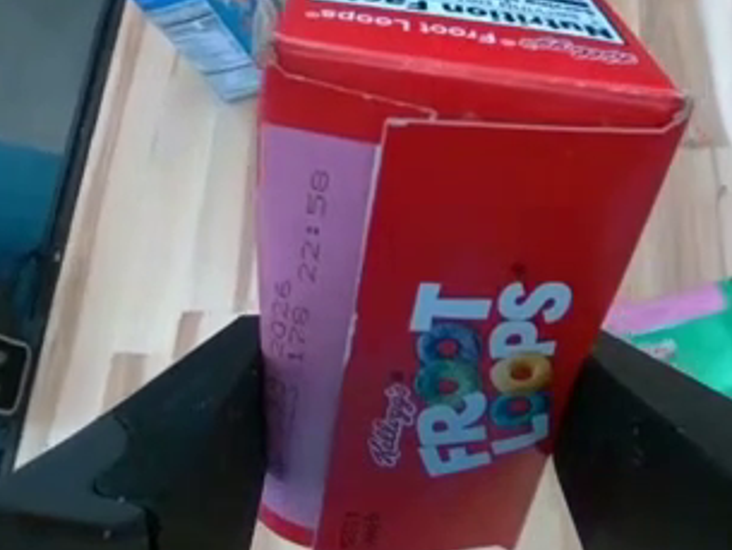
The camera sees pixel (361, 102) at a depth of 7.1 centimeters.
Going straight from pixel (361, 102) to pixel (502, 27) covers 2.0 centimeters.
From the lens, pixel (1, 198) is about 68.4 centimeters away.
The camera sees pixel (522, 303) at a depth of 8.5 centimeters.
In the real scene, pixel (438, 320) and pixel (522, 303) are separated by 0.9 centimeters, point to point.
